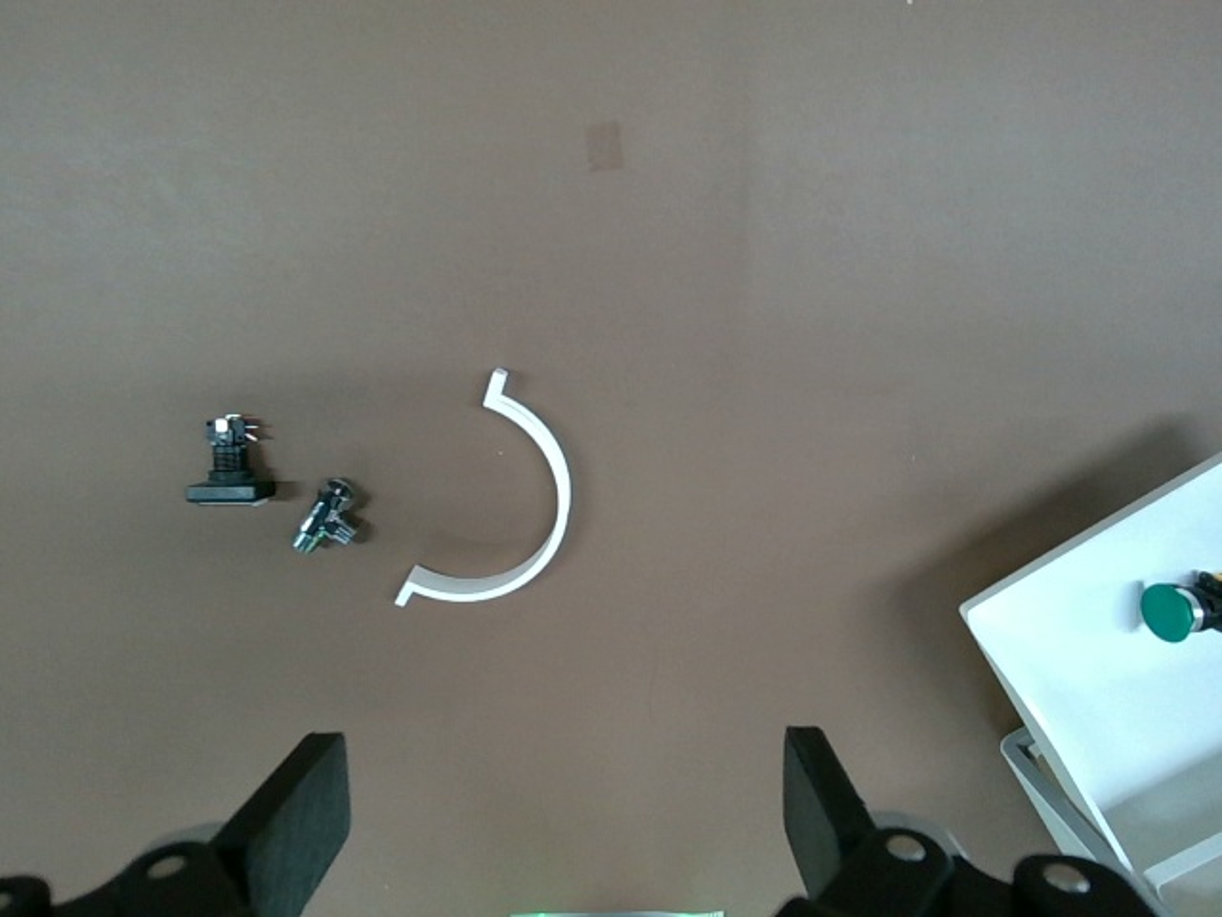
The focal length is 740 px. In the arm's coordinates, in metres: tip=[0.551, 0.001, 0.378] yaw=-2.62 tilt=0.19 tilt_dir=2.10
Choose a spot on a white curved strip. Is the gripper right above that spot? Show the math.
White curved strip: pixel (430, 583)
Going straight down, the gripper lands at: (600, 403)
Offset right in the image ≈ -0.133 m
Offset up in the image ≈ -0.133 m
Image right, in the arm's axes = (cos(yaw), sin(yaw)) = (cos(-2.62), sin(-2.62)) = (-0.867, -0.498)
Image up, in the arm's axes = (-sin(yaw), cos(yaw)) = (0.498, -0.867)
Move = offset right × image right + offset up × image up = -0.133 × (-0.867, -0.498) + (-0.133) × (0.498, -0.867) = (0.049, 0.182) m
Target = tip + move = (0.551, 0.001) + (0.049, 0.182) = (0.600, 0.183) m
Distance to move = √(0.049² + 0.182²) = 0.188 m
Lined up (within 0.02 m)? 0.188 ≥ 0.02, so no
